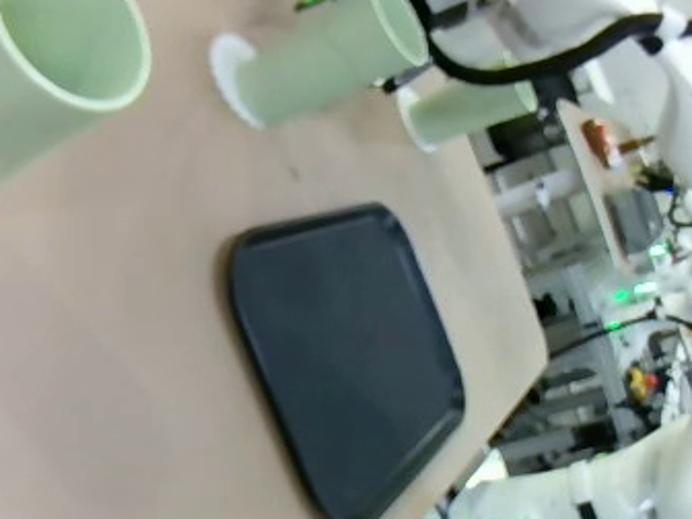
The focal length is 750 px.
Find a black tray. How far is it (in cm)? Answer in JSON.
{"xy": [334, 312], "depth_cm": 68.9}
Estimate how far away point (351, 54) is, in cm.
60.1
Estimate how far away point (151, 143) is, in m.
0.532
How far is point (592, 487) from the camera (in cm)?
105.8
